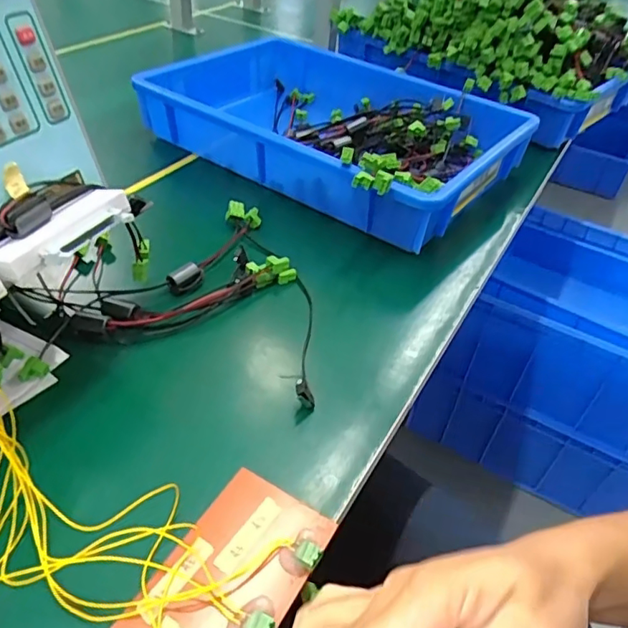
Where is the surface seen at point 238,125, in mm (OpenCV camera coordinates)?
(-79, -197, 574)

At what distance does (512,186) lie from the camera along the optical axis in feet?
2.459

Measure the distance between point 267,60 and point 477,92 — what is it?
0.964 feet

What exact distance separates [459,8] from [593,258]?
671 millimetres

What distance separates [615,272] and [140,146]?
3.198 feet

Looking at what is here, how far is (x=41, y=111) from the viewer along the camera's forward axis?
1.160 feet

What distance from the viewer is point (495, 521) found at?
1.297 m

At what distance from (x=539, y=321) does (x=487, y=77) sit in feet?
1.402

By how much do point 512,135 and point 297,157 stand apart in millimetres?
277

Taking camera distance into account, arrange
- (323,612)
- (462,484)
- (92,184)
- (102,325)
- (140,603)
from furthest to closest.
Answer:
(462,484) > (102,325) > (92,184) > (140,603) > (323,612)

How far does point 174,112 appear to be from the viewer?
2.083 ft

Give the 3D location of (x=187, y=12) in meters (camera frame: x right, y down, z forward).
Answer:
(-0.236, -0.563, 1.022)

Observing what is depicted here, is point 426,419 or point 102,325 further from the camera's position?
point 426,419

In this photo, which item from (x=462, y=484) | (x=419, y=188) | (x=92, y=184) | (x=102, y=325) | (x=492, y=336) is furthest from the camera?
(x=462, y=484)

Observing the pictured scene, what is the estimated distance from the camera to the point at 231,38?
3.653 feet

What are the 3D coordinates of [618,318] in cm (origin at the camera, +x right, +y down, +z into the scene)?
(61.6, 0.9, 110.8)

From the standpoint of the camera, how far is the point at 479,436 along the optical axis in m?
1.192

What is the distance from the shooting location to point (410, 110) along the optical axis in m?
0.675

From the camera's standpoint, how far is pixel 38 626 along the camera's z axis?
29.3 centimetres

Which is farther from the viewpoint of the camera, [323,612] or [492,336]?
[492,336]

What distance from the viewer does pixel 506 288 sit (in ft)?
3.274

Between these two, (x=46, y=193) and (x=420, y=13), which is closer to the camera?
(x=46, y=193)

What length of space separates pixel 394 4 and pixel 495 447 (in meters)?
0.871
